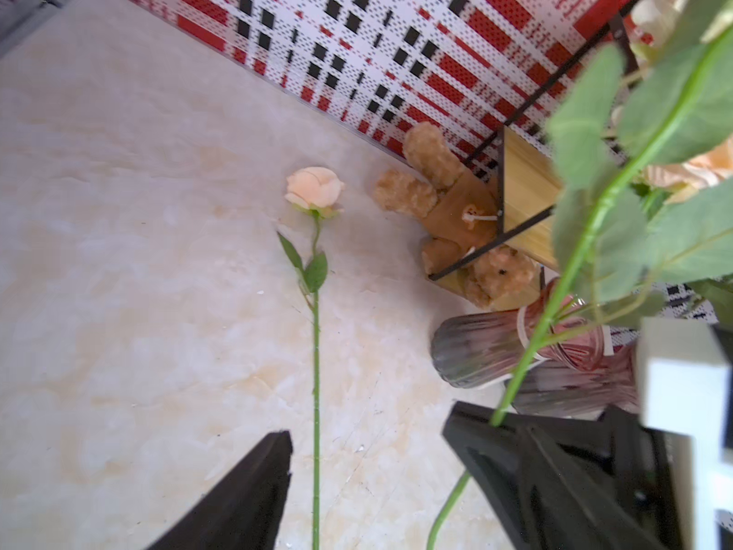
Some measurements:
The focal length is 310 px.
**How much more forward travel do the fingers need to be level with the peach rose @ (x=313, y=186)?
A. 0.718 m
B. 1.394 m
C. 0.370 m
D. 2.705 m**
C. 0.370 m

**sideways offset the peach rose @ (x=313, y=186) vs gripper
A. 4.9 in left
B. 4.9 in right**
A. 4.9 in left

